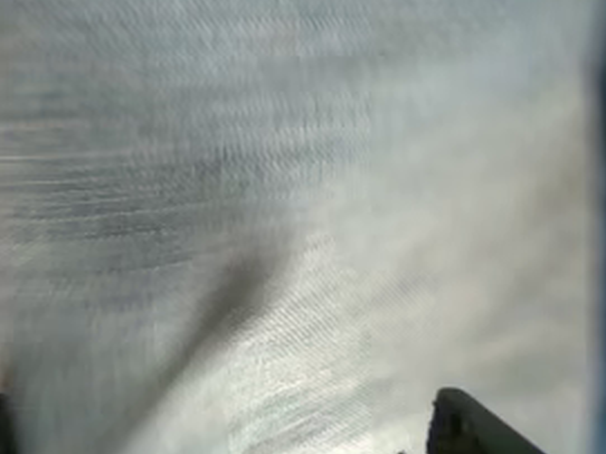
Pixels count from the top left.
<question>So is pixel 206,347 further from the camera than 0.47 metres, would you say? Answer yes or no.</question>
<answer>No.</answer>
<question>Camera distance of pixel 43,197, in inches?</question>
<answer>9.7 inches.</answer>
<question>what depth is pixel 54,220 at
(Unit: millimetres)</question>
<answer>250 millimetres.</answer>
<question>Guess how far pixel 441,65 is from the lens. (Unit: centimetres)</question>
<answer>30.5 centimetres.</answer>
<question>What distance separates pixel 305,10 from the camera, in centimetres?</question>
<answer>28.1 centimetres.</answer>
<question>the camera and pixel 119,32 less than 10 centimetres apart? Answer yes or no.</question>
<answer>No.</answer>
